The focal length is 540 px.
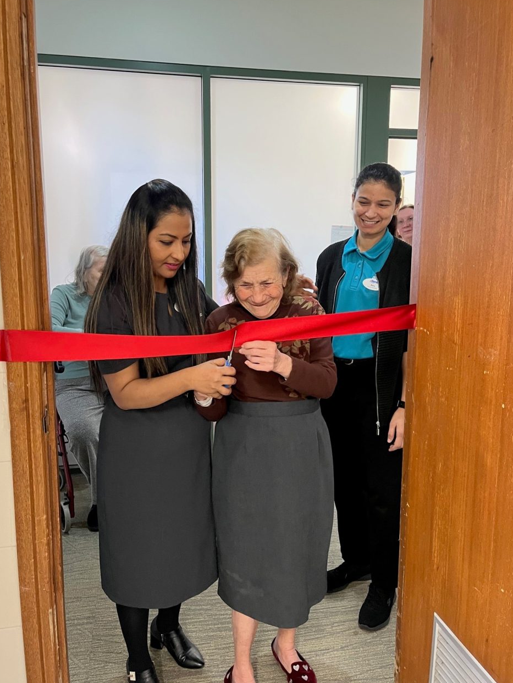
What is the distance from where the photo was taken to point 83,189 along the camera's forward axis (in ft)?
10.8

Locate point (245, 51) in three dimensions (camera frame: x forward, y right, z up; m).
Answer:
(3.29, -0.07, 1.79)

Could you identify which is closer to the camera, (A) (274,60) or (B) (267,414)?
(B) (267,414)

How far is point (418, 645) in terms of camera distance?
145cm

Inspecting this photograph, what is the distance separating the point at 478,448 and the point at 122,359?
0.85 meters

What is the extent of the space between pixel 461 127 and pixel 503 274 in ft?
1.14

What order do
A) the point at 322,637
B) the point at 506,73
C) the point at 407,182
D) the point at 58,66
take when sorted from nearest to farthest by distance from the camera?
the point at 506,73, the point at 322,637, the point at 58,66, the point at 407,182

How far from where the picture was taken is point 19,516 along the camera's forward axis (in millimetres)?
1255

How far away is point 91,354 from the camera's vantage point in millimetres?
1273

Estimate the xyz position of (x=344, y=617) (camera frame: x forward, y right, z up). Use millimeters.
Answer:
(2181, 351, -1106)

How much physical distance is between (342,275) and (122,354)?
1.02 m

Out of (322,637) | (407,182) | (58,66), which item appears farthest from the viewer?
(407,182)

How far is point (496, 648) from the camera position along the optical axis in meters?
1.15

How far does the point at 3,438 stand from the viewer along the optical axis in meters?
1.22

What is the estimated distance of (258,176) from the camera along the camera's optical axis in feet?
11.5

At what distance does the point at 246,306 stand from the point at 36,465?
26.8 inches

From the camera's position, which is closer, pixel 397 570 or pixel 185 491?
pixel 185 491

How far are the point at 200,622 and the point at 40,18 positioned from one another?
3239 millimetres

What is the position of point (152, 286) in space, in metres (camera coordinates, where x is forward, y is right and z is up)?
(1.45, -0.28, 0.15)

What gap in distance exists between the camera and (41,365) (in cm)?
124

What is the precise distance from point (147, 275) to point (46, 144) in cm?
224

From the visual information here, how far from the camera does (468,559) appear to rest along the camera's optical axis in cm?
123

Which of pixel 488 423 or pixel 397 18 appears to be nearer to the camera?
pixel 488 423
